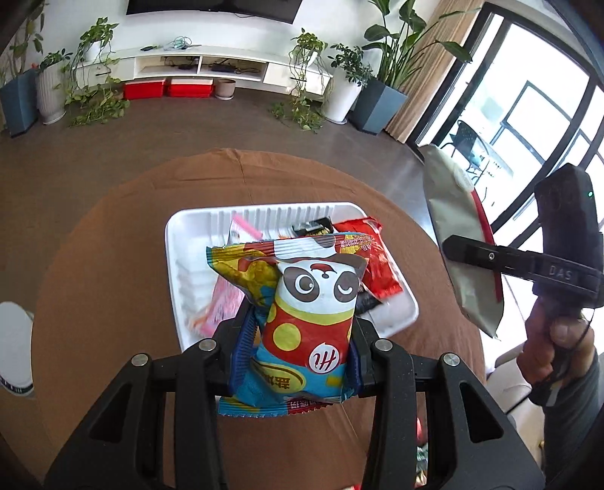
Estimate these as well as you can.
Q: Of the two, the colourful panda snack bag near column 302, row 309 and the red packet near column 378, row 260, which one is farther back?
A: the red packet
Q: Depth estimate for the white TV cabinet near column 204, row 64, please.
A: 139.2 cm
Q: Can you tell me which is farther away, the dark packet near column 310, row 228 or the round brown table near column 113, row 264?
A: the dark packet
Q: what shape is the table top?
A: round
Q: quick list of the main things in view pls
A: snack packets, tray, table, grippers, plants, TV cabinet, hand
Q: depth from camera for the white tray near column 177, row 241
A: 25.6 cm
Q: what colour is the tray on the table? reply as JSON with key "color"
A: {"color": "white"}
